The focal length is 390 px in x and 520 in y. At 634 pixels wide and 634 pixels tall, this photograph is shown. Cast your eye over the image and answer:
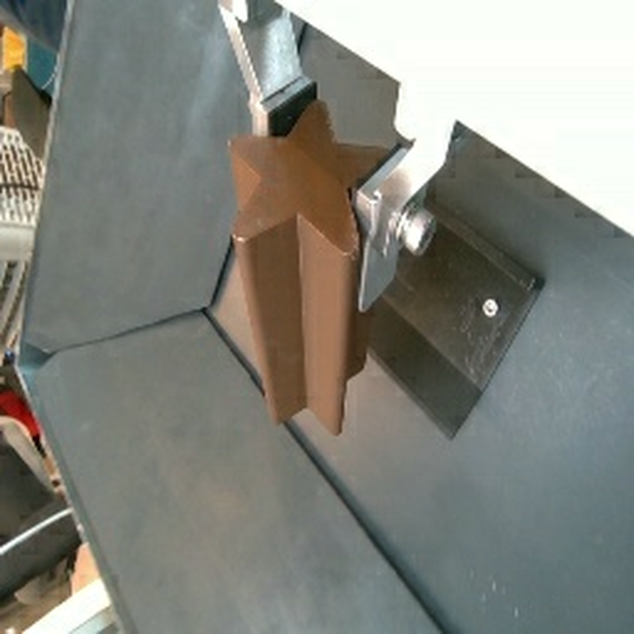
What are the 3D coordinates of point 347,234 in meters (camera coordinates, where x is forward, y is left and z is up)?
(0.107, -0.011, 0.017)

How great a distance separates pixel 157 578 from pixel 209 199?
298 mm

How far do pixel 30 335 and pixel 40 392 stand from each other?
0.059m

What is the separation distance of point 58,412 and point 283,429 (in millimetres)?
273

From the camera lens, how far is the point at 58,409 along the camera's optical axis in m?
0.455

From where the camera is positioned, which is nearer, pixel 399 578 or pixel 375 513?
pixel 399 578

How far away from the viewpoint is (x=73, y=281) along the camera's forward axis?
18.26 inches

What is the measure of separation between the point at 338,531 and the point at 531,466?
0.569 feet

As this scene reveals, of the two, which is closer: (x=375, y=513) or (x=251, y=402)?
(x=375, y=513)

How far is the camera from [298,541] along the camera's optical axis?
365mm

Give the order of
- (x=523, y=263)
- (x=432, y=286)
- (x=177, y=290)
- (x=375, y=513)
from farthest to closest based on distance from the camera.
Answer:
1. (x=177, y=290)
2. (x=375, y=513)
3. (x=432, y=286)
4. (x=523, y=263)

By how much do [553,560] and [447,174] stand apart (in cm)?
23.6

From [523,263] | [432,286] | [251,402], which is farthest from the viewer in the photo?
[251,402]

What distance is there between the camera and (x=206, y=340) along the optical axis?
474 millimetres

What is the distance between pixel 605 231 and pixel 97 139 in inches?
18.36

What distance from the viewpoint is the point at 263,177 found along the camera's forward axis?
122 millimetres

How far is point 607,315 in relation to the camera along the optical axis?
0.853ft

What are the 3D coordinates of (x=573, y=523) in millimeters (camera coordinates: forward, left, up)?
(275, -190, -112)

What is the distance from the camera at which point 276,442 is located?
1.343 feet

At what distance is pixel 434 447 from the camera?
33.2 cm

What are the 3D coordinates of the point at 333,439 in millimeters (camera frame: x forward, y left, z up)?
(393, -24, -94)

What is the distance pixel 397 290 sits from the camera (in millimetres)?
339

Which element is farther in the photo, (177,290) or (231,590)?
(177,290)
